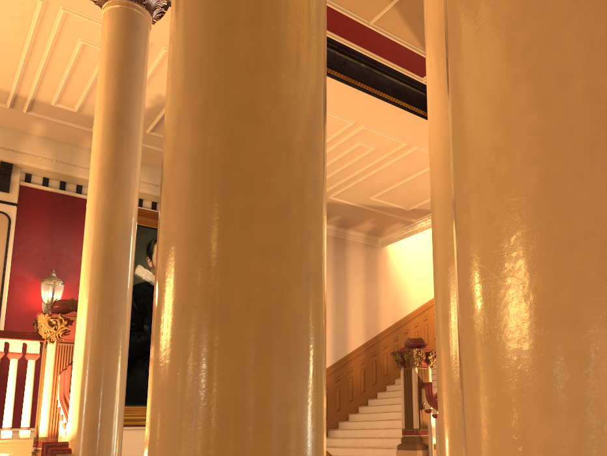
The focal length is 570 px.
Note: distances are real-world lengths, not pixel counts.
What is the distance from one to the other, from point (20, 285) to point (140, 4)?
5.07 metres

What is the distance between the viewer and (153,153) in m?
9.20

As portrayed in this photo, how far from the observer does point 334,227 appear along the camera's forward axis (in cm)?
1207

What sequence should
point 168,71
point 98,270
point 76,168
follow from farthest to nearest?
1. point 76,168
2. point 98,270
3. point 168,71

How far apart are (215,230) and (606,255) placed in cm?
80

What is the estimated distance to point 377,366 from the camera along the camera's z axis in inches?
460

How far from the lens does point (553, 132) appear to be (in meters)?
0.42

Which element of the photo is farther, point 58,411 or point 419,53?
point 419,53

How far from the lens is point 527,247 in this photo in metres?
0.42

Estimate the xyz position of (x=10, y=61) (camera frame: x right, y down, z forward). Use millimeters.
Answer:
(-3326, -1839, 7199)

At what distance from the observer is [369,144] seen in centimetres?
877

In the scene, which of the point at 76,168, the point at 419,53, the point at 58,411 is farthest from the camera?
the point at 76,168

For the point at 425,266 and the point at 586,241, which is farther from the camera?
the point at 425,266

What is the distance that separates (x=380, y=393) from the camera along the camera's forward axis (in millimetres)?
11391

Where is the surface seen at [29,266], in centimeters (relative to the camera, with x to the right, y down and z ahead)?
(-388, 58, 853)

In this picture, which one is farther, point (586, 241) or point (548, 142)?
point (548, 142)

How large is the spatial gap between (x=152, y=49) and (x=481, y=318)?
7.00m

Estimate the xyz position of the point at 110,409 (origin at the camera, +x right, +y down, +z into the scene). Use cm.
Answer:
(-129, 122, 384)

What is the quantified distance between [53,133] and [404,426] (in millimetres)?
6419

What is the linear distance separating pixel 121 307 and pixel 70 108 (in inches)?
189

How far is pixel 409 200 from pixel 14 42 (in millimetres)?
6548

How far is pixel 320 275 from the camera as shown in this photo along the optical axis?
115 cm

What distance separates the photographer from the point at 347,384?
11.1m
